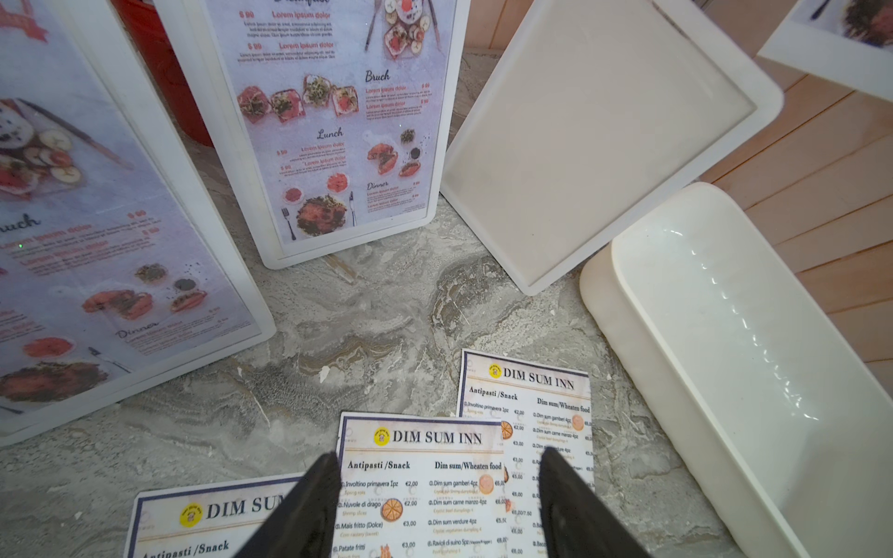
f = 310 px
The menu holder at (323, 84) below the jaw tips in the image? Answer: No
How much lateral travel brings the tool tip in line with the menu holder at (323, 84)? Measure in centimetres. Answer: Left by 6.9 centimetres
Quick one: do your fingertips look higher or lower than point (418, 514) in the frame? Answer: Higher
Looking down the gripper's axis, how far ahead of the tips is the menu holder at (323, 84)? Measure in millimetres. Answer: 157 millimetres
